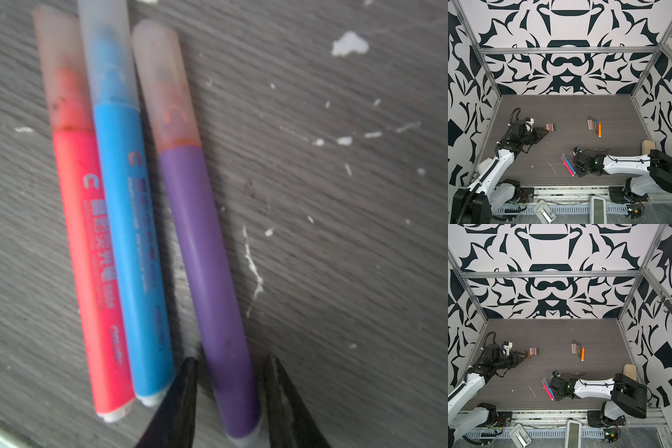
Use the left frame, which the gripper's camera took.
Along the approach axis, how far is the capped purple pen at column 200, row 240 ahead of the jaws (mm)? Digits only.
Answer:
9
